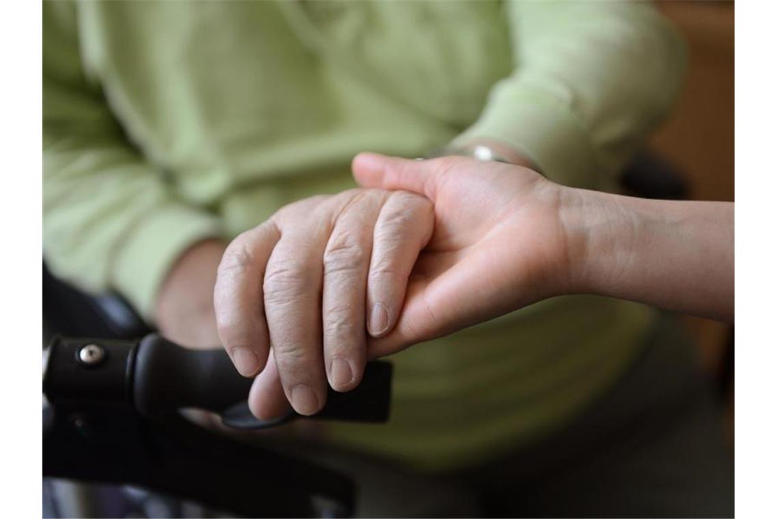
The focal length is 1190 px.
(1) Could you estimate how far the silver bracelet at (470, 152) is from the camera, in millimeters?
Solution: 716mm
